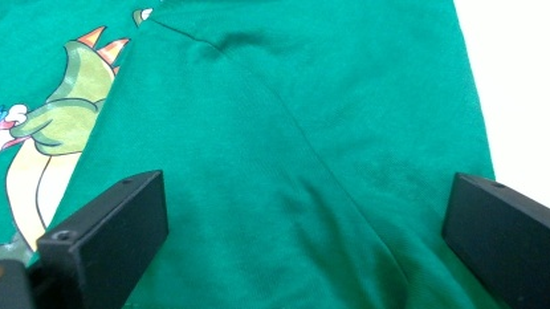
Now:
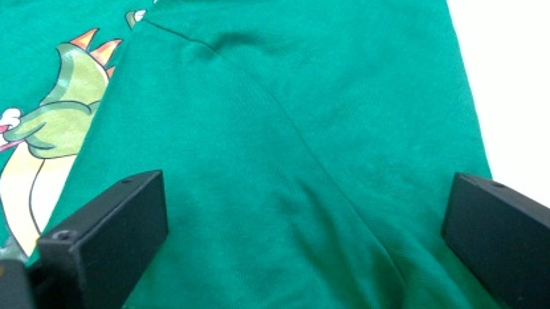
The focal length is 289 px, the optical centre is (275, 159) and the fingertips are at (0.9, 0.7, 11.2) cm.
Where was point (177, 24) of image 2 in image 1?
[183, 24]
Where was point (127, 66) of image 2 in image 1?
[133, 65]
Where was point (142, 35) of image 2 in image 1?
[148, 34]
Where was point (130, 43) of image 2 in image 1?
[136, 41]
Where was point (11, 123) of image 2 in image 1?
[17, 120]
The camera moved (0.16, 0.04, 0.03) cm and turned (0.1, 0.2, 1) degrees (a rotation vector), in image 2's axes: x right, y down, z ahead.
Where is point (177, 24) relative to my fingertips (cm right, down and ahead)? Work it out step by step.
Same point in image 1: (183, 24)
Lens distortion: small
Without the rotation = (183, 24) rotated by (-0.1, -0.2, -1) degrees = (180, 26)
Parallax in x = 180 - 177 = 3 px, too small to triangulate
Estimated depth ≈ 13.7 cm
Right of the camera = (x - centre x) × depth / focal length = (177 - 275) × 13.7 / 289 = -4.6 cm
Down from the camera = (y - centre y) × depth / focal length = (24 - 159) × 13.7 / 289 = -6.4 cm
From the fingertips = (right, down, depth) - fingertips = (-4.6, -6.4, 13.7) - (0.9, 0.7, 11.2) = (-5.5, -7.1, 2.5) cm
Is that point where the fingertips would close? no
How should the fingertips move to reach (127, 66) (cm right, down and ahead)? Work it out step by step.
Same point in image 1: (133, 65)
Lens distortion: small
Without the rotation = (133, 65) rotated by (-0.1, -0.2, -1) degrees = (130, 68)
Parallax in x = 130 - 127 = 3 px, too small to triangulate
Estimated depth ≈ 12.8 cm
Right of the camera = (x - centre x) × depth / focal length = (127 - 275) × 12.8 / 289 = -6.6 cm
Down from the camera = (y - centre y) × depth / focal length = (66 - 159) × 12.8 / 289 = -4.1 cm
From the fingertips = (right, down, depth) - fingertips = (-6.6, -4.1, 12.8) - (0.9, 0.7, 11.2) = (-7.5, -4.8, 1.6) cm
Is that point where the fingertips would close? no
